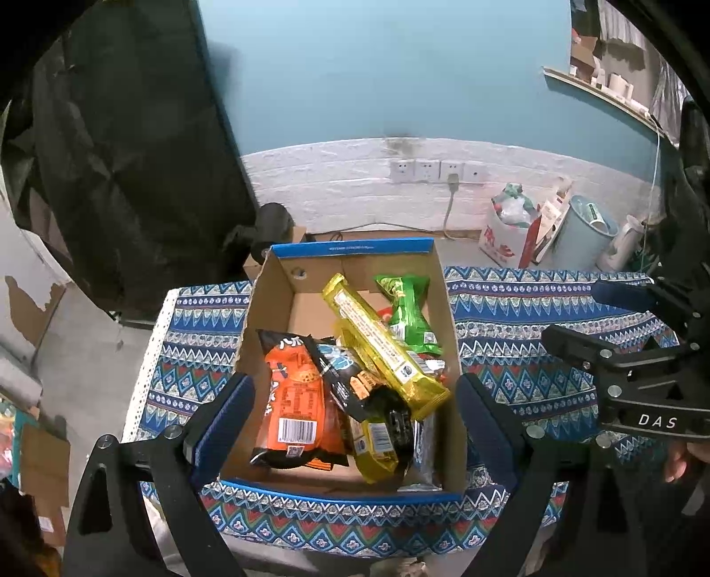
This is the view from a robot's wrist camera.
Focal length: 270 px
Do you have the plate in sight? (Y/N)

N

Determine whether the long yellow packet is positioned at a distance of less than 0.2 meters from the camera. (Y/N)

N

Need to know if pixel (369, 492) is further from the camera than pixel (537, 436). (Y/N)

Y

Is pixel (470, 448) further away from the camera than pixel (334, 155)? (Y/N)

N

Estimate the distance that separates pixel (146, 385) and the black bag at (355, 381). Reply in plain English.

The distance is about 0.403 meters.

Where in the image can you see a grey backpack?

I can't spot any grey backpack.

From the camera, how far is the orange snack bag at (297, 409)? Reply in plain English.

It's 0.225 meters away.

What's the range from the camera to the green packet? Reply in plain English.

Depth: 0.321 meters.

